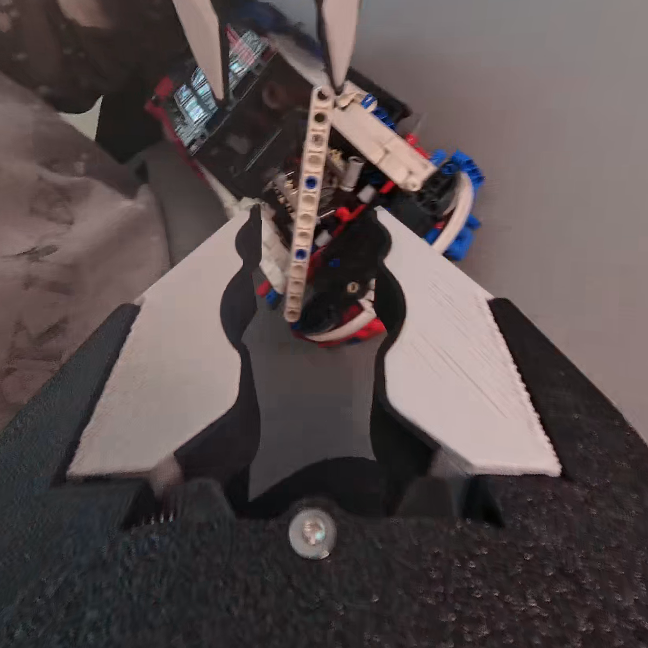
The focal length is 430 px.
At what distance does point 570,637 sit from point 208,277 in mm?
84

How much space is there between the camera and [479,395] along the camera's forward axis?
0.08 m

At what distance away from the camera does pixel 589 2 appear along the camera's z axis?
185 millimetres

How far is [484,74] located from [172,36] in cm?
26.6

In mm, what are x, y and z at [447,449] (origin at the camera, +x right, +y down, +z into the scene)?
(18, 18, 69)

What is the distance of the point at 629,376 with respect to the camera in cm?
16.0

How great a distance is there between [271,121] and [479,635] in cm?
23.0

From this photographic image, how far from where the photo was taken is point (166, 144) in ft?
1.23

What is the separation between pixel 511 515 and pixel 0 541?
6.5 centimetres

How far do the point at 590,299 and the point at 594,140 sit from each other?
0.230 feet

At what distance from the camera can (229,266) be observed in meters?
0.10

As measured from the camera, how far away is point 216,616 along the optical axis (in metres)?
0.05

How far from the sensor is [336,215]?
8.32 inches

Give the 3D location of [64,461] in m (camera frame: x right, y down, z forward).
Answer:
(-0.038, 0.019, 0.067)

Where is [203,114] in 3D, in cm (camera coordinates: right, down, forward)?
(-6.8, -11.8, 22.5)

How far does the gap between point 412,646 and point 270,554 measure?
0.66 inches

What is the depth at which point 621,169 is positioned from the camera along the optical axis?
0.17m

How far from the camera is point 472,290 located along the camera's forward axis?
3.86 inches
